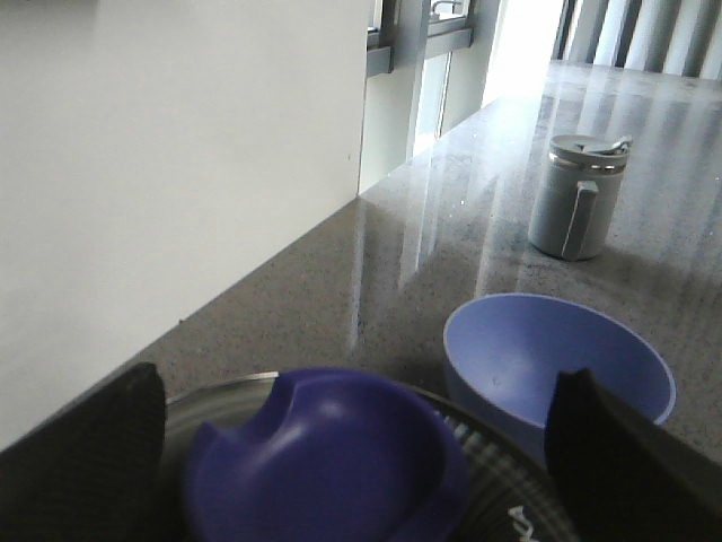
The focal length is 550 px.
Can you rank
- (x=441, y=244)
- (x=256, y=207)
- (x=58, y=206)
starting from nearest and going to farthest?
(x=58, y=206)
(x=256, y=207)
(x=441, y=244)

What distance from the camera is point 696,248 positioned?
2.289 feet

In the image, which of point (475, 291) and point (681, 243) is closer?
point (475, 291)

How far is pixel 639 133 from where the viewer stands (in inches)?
46.78

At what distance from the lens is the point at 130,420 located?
3.67 inches

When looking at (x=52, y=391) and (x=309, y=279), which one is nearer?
(x=52, y=391)

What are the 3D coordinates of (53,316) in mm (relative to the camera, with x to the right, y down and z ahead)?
(-198, 44, 361)

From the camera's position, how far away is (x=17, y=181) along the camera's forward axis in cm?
31.4

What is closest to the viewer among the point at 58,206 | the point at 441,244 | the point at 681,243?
the point at 58,206

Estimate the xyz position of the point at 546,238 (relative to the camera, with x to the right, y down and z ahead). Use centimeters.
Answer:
(21.3, -1.1, 64.1)

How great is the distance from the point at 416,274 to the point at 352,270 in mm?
68

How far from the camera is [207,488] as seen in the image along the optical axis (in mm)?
124

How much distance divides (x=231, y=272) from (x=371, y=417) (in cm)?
41.7

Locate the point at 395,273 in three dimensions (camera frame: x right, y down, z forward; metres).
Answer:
(0.035, 0.027, 0.582)

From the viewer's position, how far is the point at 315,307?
0.513 meters

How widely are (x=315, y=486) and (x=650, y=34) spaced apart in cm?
236.2

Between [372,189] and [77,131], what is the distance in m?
0.488

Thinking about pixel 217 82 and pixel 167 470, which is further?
pixel 217 82

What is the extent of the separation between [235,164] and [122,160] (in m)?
0.126

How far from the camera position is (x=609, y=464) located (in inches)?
3.49

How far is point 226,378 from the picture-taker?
418 mm

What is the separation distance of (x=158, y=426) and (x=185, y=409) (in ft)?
0.288

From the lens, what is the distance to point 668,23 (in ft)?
6.637
